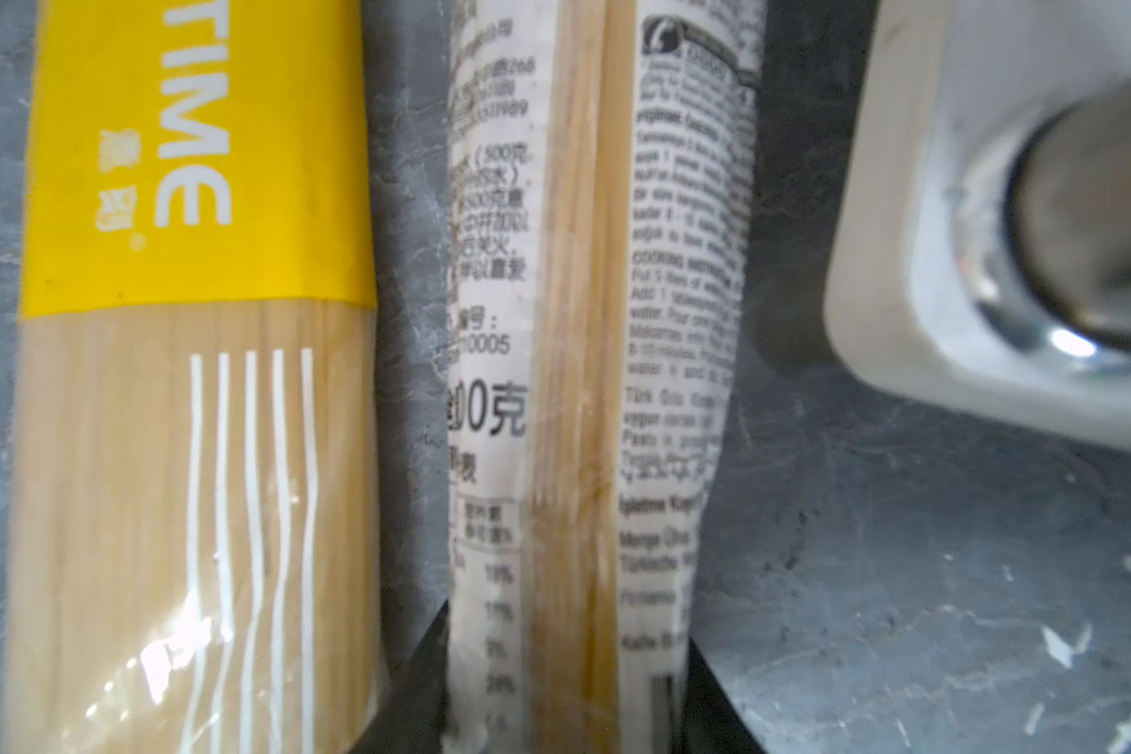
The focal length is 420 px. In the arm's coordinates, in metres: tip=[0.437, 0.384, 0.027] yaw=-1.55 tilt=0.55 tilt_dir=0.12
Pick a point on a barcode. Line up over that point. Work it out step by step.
Barcode: pixel (664, 700)
Going straight down, the gripper lands at: (559, 590)
Offset right in the image ~ 0.018 m
Offset up in the image ~ 0.005 m (measured parallel to the ground, though from here the point appears below the landing spot)
Image right, in the arm's axes = (cos(yaw), sin(yaw)) = (cos(-1.55), sin(-1.55)) = (0.021, -1.000)
Image up, in the arm's axes = (-sin(yaw), cos(yaw)) = (1.000, 0.021)
Move = offset right * image right + offset up * image up = 0.018 * (0.021, -1.000) + 0.005 * (1.000, 0.021) = (0.005, -0.018) m
New position = tip + move = (0.437, 0.384) + (0.005, -0.018) = (0.442, 0.366) m
Length of the move = sqrt(0.005**2 + (-0.018)**2) = 0.019 m
Lined up to begin with (within 0.02 m)? 0.019 < 0.02, so yes
